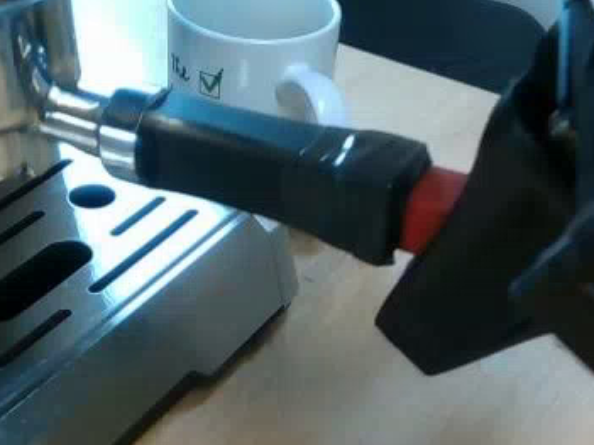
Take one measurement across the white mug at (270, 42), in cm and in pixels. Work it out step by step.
Physical size: about 7.6 cm
Edge pixels: (167, 28), (335, 52)
Size in the image = sqrt((335 - 167)^2 + (52 - 28)^2) = 170 px
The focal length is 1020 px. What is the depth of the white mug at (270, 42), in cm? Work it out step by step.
Distance = focal length * physical size / size in the image = 1020 * 7.6 / 170 = 45.6 cm
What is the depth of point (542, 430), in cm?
41.6
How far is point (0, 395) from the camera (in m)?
0.325
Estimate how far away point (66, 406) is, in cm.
33.2
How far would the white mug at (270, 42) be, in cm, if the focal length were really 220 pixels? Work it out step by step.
Distance = focal length * physical size / size in the image = 220 * 7.6 / 170 = 9.8 cm
